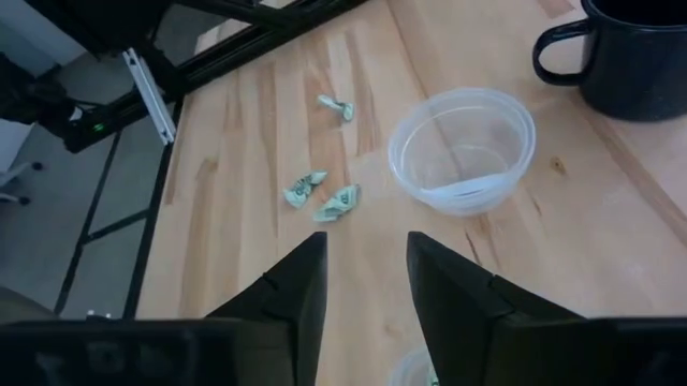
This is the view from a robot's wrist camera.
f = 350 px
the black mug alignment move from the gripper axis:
19.0 cm to the right, then 4.4 cm up
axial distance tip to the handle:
18.0 cm
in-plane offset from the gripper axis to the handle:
15.8 cm to the right, then 7.9 cm up
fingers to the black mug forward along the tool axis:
15.7 cm
